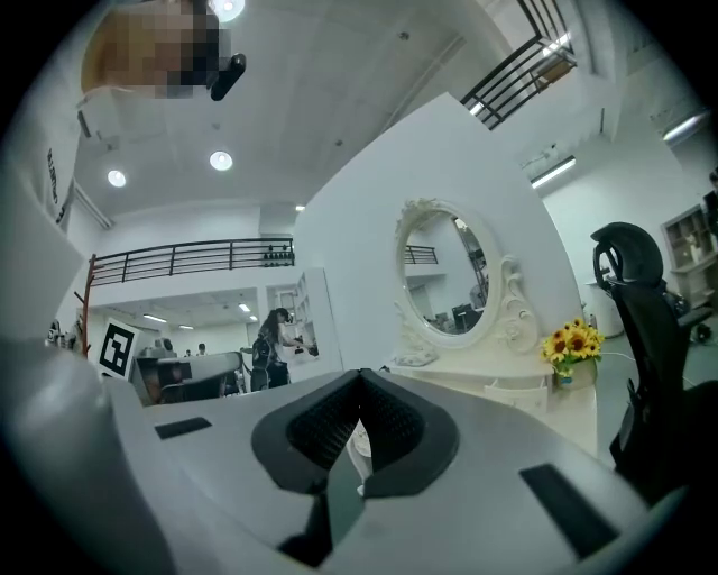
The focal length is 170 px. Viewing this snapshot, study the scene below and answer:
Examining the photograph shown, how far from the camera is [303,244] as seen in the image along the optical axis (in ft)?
10.267

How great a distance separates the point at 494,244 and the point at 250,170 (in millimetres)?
5392

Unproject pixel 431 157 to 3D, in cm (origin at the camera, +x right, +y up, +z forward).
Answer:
(34.4, 62.6, 66.9)

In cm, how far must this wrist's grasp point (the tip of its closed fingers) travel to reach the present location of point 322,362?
193.3

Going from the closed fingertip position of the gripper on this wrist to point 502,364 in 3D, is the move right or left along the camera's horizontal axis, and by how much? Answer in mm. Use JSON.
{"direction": "right", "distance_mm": 465}

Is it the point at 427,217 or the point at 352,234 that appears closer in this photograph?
the point at 427,217

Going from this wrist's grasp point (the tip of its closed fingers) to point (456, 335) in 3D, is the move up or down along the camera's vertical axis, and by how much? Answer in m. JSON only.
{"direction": "down", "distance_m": 0.154}

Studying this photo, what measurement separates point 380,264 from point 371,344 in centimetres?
62.9

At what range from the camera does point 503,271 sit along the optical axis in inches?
18.14

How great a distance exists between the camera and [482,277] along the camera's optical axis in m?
0.562

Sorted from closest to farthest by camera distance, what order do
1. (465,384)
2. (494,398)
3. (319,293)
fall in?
(494,398), (465,384), (319,293)

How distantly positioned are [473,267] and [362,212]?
91.0cm

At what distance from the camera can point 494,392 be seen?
33.8cm

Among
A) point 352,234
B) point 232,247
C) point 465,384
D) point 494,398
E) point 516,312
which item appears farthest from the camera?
point 232,247

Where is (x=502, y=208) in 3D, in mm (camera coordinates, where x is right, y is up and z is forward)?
(501, 279, 465)

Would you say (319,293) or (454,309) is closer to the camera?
(454,309)

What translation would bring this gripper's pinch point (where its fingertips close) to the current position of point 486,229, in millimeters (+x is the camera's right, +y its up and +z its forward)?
(453, 257, 396)

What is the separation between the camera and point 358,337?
1483 millimetres

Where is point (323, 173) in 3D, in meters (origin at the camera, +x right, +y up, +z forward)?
(-1.069, 3.335, 4.382)

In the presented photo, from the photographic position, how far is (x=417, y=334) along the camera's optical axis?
82.3cm

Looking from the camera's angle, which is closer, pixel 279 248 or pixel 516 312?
pixel 516 312

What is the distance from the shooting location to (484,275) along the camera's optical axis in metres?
0.554

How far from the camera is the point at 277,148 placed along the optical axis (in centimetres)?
328.9

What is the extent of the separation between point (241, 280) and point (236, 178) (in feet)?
9.356

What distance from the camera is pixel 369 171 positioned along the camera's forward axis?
1.110m

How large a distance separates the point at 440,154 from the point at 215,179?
542.9 centimetres

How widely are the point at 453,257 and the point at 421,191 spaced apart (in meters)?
0.373
